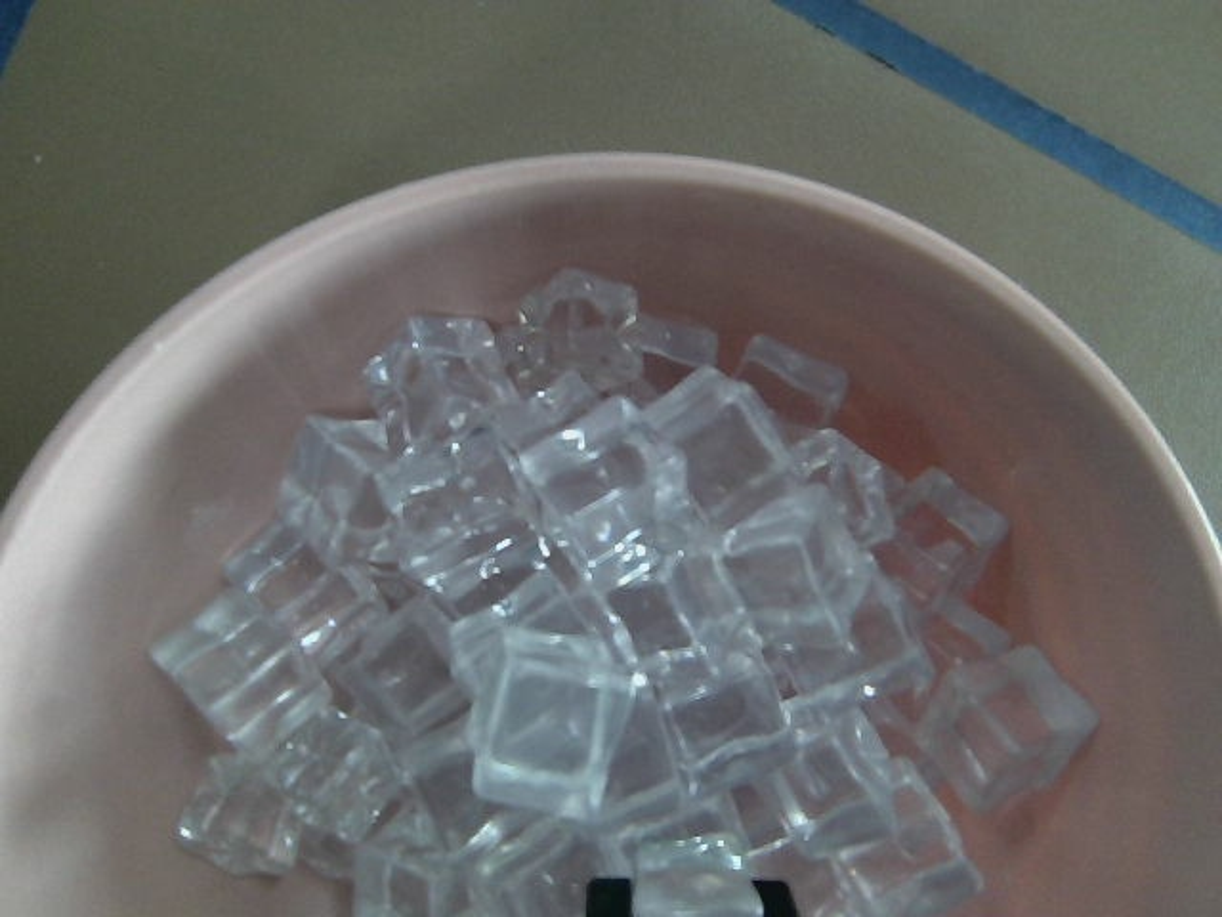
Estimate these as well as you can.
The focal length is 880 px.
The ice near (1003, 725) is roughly 3.0 centimeters across.
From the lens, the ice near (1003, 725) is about 17.1 centimeters away.
